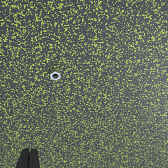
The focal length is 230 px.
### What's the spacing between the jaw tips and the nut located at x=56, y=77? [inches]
4.4

